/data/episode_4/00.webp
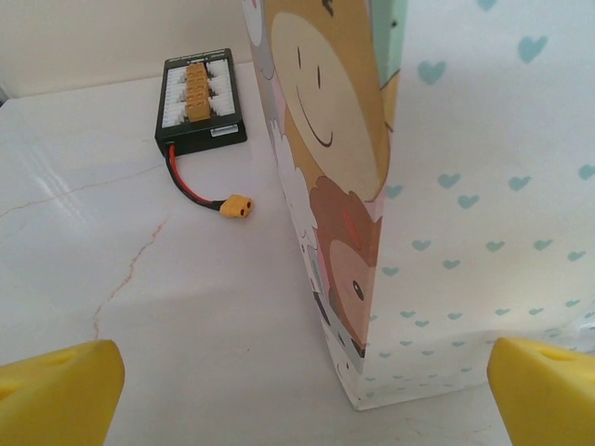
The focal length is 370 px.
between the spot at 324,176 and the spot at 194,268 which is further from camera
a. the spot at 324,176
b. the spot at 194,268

b

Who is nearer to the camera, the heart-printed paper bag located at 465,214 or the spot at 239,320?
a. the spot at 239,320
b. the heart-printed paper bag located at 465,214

b

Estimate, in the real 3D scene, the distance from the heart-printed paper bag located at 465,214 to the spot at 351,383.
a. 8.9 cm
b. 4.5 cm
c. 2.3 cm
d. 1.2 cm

a

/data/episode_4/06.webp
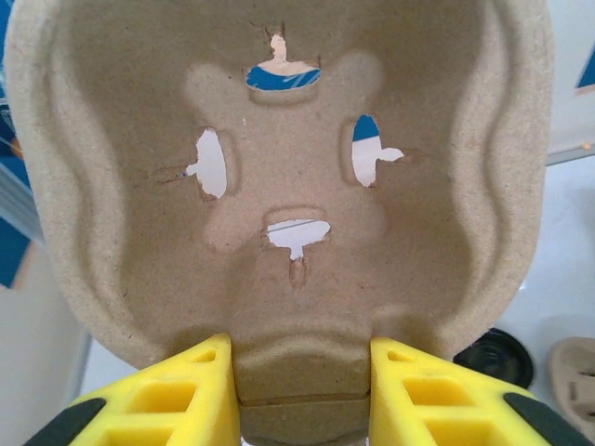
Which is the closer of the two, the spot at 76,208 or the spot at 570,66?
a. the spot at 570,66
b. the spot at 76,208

b

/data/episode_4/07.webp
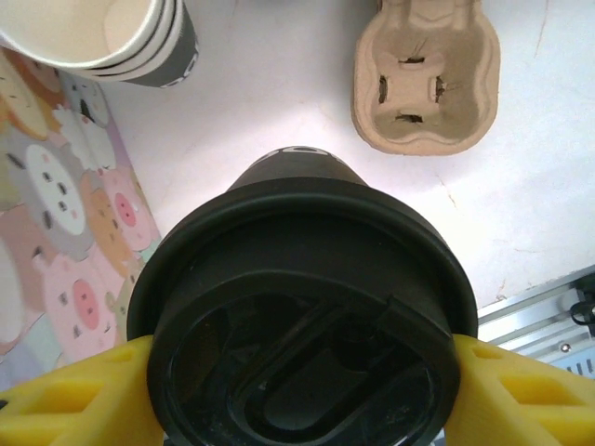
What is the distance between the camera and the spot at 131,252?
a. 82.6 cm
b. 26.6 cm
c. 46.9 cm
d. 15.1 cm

b

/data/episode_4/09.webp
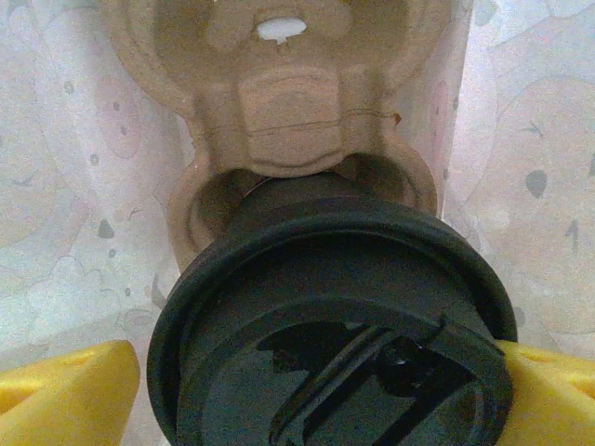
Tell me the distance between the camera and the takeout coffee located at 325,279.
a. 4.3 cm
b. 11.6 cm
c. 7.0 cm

c

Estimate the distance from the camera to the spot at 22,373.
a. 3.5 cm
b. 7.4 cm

b

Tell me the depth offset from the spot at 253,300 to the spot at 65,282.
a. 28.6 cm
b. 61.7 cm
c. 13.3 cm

c

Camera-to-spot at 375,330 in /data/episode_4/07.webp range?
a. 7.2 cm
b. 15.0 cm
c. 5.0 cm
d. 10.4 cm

a

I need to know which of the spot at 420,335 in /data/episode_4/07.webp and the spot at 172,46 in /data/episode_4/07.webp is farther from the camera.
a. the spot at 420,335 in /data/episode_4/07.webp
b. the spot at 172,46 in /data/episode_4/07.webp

b

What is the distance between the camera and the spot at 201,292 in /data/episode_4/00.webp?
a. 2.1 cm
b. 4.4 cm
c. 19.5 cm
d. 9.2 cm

c

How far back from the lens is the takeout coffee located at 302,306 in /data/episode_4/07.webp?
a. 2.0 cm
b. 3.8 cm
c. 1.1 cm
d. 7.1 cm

d

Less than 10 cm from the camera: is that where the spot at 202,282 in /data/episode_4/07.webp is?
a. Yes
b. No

a

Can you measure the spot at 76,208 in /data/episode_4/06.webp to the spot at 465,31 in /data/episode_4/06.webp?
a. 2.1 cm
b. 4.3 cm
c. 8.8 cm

c

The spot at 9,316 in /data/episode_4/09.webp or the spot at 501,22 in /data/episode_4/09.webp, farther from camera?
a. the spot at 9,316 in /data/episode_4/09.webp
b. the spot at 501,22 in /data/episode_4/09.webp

a

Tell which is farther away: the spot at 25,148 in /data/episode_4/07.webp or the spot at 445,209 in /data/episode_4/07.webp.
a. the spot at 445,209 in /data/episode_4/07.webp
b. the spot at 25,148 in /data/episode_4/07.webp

a

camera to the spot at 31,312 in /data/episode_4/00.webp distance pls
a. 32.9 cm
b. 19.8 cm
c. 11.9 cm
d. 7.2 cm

b

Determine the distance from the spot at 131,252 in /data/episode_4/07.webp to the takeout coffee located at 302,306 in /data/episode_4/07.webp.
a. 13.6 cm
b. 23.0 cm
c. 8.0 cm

b

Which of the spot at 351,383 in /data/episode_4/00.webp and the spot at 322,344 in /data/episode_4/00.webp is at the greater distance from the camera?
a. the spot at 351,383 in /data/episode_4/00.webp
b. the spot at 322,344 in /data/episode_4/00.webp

b

